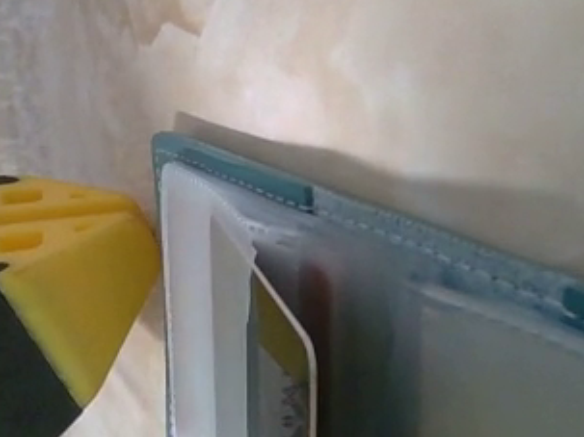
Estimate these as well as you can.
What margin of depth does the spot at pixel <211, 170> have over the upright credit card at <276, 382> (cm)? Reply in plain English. Depth difference is 3.2 cm.
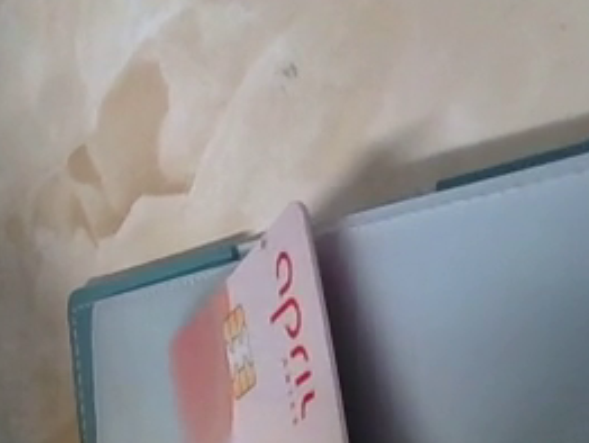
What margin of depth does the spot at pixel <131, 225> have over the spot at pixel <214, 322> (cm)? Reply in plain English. Depth difference is 3.6 cm.
